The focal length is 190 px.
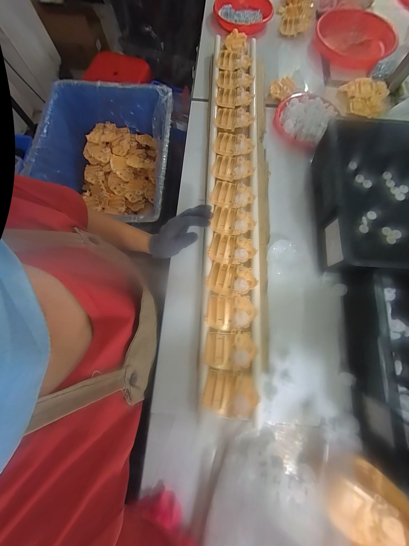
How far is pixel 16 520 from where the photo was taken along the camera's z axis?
112mm

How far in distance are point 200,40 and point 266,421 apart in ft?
3.79

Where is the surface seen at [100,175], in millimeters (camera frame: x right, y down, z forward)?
(-413, -390, 752)

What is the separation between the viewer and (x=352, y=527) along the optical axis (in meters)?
0.29

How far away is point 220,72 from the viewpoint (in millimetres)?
566

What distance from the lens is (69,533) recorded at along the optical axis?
12.0 cm

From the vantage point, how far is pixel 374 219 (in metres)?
0.47

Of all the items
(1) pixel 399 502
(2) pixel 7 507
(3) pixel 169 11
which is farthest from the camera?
(3) pixel 169 11

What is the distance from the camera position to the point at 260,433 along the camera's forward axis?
1.166ft

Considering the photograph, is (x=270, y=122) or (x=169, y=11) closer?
(x=270, y=122)

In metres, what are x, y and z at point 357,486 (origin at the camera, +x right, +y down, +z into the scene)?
(0.235, 0.328, 0.290)

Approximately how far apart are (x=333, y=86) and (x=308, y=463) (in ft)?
3.33

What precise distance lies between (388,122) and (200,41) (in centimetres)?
69.7

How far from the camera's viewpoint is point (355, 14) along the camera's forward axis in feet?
2.22

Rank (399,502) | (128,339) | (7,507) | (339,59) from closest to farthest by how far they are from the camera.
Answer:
(7,507), (128,339), (399,502), (339,59)

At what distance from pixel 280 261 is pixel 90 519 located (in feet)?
1.47

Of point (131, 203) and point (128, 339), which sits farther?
point (131, 203)

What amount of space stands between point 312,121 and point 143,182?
1.891 ft

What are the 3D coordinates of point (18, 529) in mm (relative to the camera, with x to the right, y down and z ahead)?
(-109, 149, 110)

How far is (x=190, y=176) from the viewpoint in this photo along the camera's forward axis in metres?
0.51

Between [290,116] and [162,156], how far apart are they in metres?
0.39

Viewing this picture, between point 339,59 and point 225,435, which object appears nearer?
point 225,435

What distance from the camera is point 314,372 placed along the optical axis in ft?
1.25
